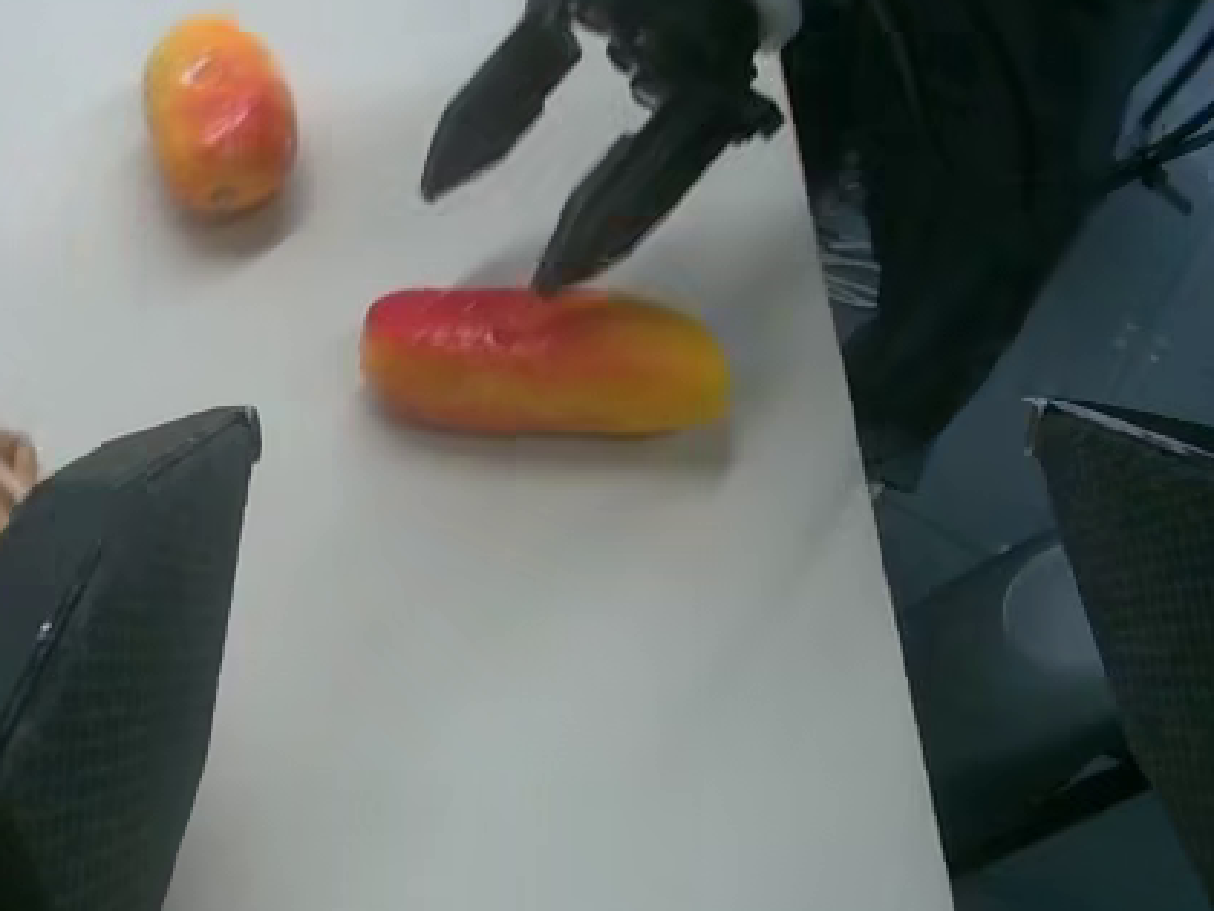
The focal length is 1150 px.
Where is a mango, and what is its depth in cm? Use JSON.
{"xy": [506, 361], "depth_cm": 34.0}
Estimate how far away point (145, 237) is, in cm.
43.1
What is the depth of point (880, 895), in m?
0.27
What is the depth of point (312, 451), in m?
0.36
